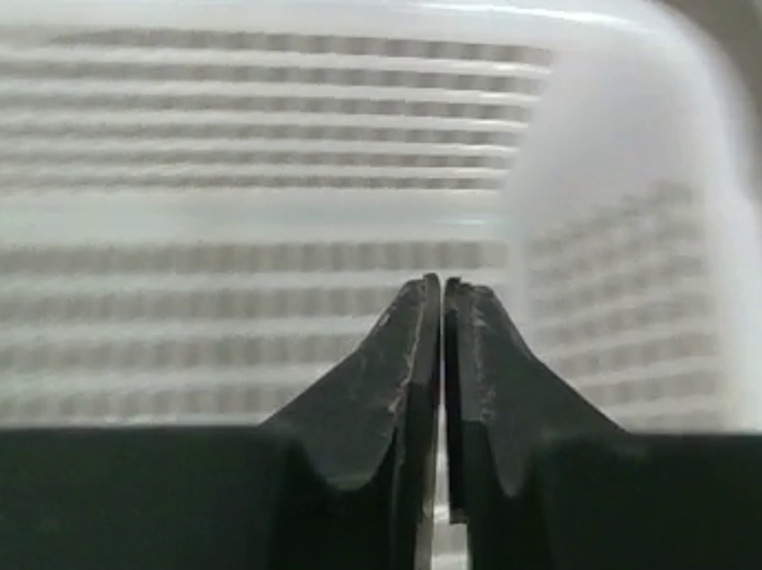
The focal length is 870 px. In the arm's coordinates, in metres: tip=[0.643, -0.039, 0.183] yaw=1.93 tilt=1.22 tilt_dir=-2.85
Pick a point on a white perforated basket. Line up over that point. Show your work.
White perforated basket: at (69, 185)
Where the gripper would land: (445, 305)
Offset right in the picture ≈ -0.105 m
Offset up in the picture ≈ 0.068 m
Picture right, in the arm's axes = (cos(yaw), sin(yaw)) = (cos(1.93), sin(1.93)) = (-0.352, 0.936)
Picture up, in the arm's axes = (-sin(yaw), cos(yaw)) = (-0.936, -0.352)
Move = offset right · picture right + offset up · picture up = -0.105 · (-0.352, 0.936) + 0.068 · (-0.936, -0.352) = (-0.027, -0.122) m
Target = tip + move = (0.643, -0.039) + (-0.027, -0.122) = (0.616, -0.161) m
Length of the move = √((-0.027)² + (-0.122)²) = 0.125 m
Lined up to begin with (within 0.02 m)? 0.125 ≥ 0.02, so no
